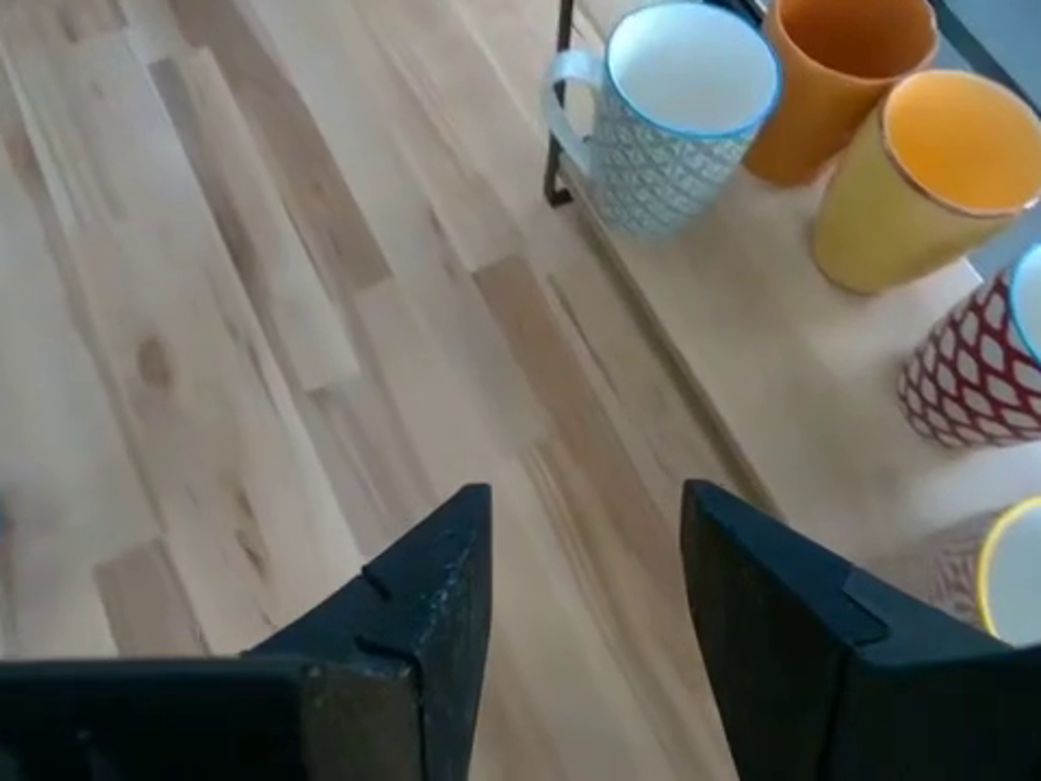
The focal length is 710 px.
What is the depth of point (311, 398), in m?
0.419
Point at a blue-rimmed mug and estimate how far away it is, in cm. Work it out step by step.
Position in the image: (682, 79)
Opposite edges: (576, 166), (771, 52)
Apparent size = √((771 − 576)² + (166 − 52)²) = 226 px
True size ≈ 11.4 cm
Depth = focal length × true size / apparent size = 710 × 11.4 / 226 = 35.8 cm
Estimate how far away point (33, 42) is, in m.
0.491
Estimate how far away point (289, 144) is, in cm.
47.8
